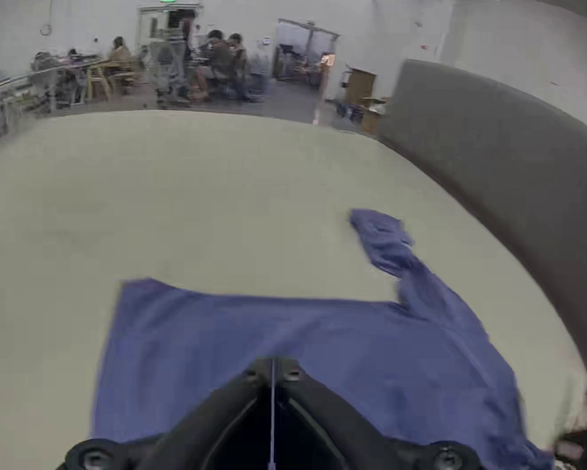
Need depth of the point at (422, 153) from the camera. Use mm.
1052 millimetres
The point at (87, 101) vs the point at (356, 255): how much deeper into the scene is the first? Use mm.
2538 millimetres
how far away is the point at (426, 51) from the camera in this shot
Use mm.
5570 millimetres
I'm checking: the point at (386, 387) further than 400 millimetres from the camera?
no
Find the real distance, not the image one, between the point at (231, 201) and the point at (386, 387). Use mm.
411 millimetres
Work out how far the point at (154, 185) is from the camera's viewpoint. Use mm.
476 millimetres
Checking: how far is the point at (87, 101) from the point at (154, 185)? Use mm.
4644 millimetres
